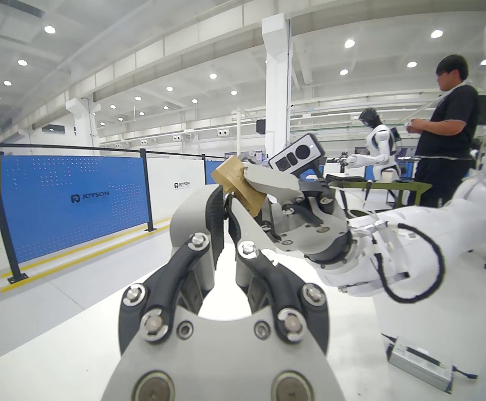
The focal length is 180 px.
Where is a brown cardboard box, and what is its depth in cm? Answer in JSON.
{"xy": [237, 182], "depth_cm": 15.6}
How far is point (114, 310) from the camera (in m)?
0.39
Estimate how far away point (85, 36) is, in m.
3.85
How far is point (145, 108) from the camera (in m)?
6.56
